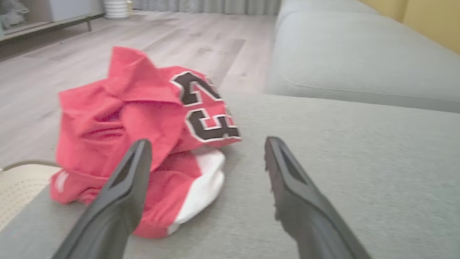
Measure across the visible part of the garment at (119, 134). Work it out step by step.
True size ≈ 18.3 cm
Endpoints: (63, 113), (223, 175)
Size in pixels = √((223 − 63)² + (175 − 113)²) = 172 px
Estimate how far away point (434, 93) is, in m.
0.603
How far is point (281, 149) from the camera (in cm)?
10.0
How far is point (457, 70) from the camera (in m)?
0.681
